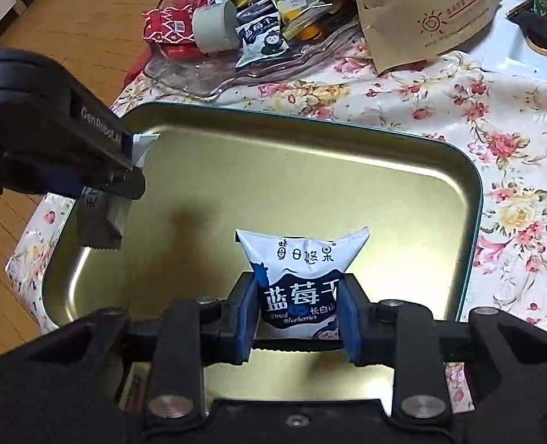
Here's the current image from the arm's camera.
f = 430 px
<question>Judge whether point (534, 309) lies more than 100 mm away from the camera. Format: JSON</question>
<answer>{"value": true}</answer>
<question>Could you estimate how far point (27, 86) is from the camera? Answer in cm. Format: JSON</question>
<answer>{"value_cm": 11.3}</answer>
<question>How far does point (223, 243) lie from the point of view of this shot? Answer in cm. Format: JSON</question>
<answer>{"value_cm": 31.2}</answer>
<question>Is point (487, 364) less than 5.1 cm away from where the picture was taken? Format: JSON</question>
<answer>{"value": false}</answer>
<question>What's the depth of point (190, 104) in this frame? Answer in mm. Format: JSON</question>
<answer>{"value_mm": 356}</answer>
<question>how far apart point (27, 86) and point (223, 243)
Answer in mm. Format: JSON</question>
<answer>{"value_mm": 211}</answer>
